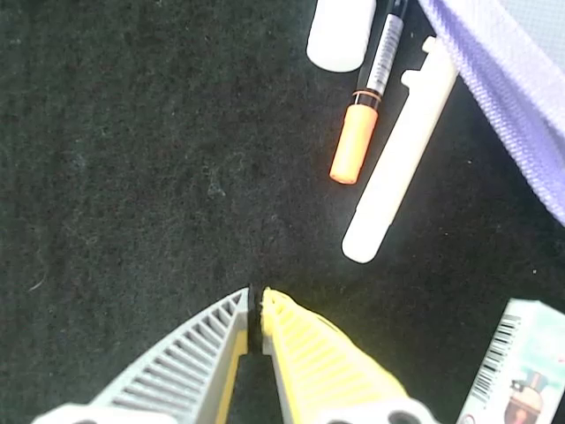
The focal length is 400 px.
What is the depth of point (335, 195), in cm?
15.1
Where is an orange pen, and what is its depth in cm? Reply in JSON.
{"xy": [355, 147], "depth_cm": 14.7}
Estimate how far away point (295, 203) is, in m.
0.151
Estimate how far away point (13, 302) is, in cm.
14.5
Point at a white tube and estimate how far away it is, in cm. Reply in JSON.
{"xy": [339, 31], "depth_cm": 15.0}
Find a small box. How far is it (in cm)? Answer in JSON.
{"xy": [521, 371], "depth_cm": 13.7}
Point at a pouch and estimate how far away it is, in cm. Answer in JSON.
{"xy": [503, 87], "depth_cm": 14.4}
